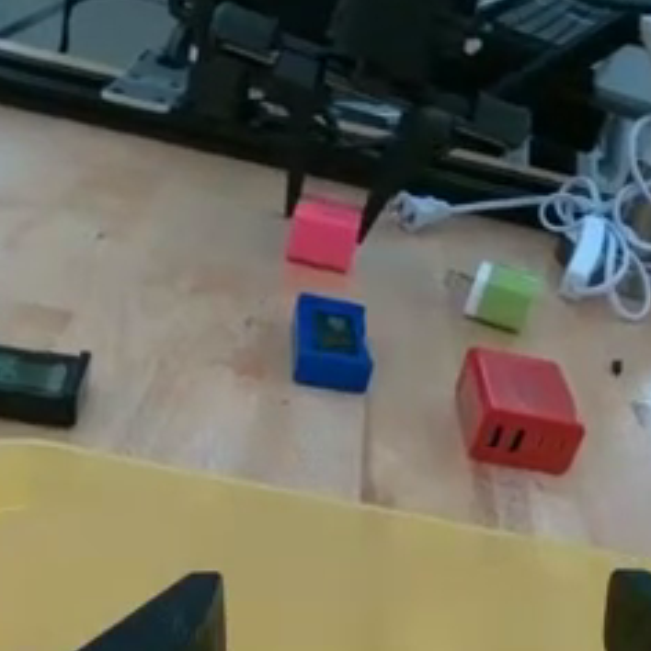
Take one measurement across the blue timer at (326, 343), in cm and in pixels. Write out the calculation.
Physical size ≈ 3.4 cm
Endpoints: (293, 343), (365, 343)
Apparent size = 365 - 293 = 72 px
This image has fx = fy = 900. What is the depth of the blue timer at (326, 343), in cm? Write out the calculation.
Distance = focal length · physical size / apparent size = 900 · 3.4 / 72 = 42.5 cm
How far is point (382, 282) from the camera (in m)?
0.52
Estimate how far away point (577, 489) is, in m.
0.39
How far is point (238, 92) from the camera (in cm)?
64.5
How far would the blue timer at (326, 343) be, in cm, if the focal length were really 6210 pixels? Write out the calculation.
Distance = focal length · physical size / apparent size = 6210 · 3.4 / 72 = 293.2 cm
